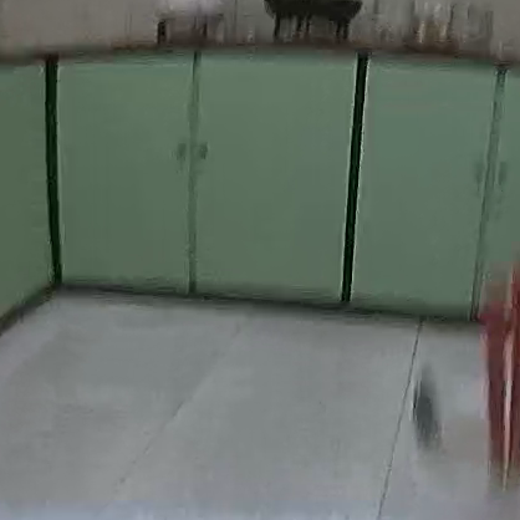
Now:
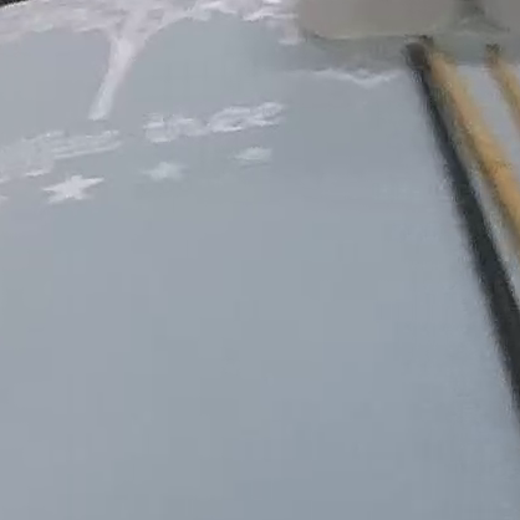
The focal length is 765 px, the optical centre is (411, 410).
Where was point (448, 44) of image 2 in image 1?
out of view
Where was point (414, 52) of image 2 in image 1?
out of view
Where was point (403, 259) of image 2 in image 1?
out of view
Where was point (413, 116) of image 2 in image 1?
out of view
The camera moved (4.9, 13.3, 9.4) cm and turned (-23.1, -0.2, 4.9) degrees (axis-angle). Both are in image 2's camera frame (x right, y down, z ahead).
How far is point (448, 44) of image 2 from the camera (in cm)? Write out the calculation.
Same point in image 1: out of view, so can't triangulate
Depth by eye ≈ 27.7 cm
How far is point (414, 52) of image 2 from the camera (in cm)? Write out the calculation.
Same point in image 1: out of view, so can't triangulate
Depth by eye ≈ 26.9 cm
